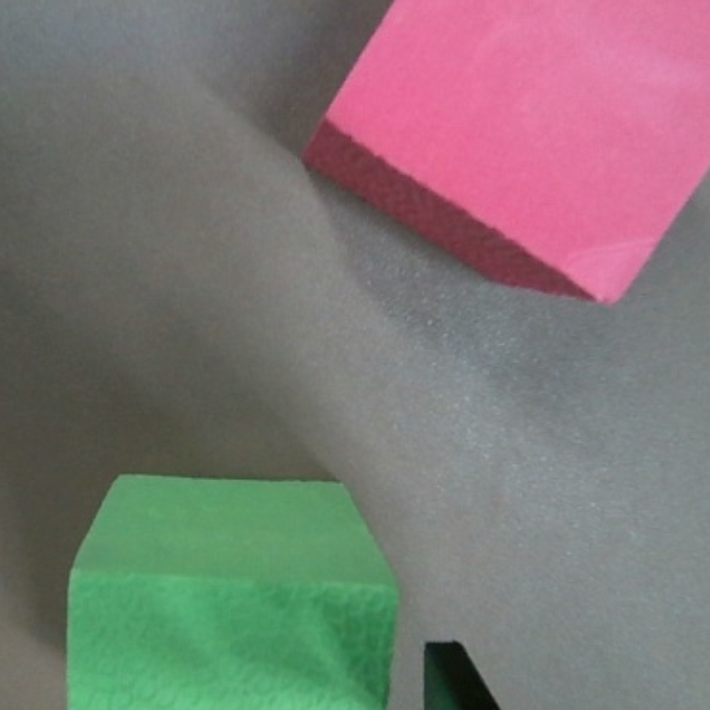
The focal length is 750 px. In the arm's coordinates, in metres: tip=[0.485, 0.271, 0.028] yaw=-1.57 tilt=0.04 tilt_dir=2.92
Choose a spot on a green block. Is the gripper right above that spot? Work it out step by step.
Green block: at (225, 678)
Where the gripper would land: (206, 653)
Offset right in the picture ≈ 0.006 m
Offset up in the picture ≈ 0.008 m (as if seen from straight overhead; perspective puts the point's pixel below the landing spot)
Picture right, in the arm's axes = (cos(yaw), sin(yaw)) = (cos(-1.57), sin(-1.57)) = (0.001, -1.000)
Picture up, in the arm's axes = (-sin(yaw), cos(yaw)) = (1.000, 0.001)
Move = offset right · picture right + offset up · picture up = 0.006 · (0.001, -1.000) + 0.008 · (1.000, 0.001) = (0.008, -0.006) m
New position = tip + move = (0.485, 0.271) + (0.008, -0.006) = (0.493, 0.265) m
Distance to move = √(0.008² + (-0.006)²) = 0.010 m
Lined up (within 0.02 m)? 0.010 < 0.02, so yes
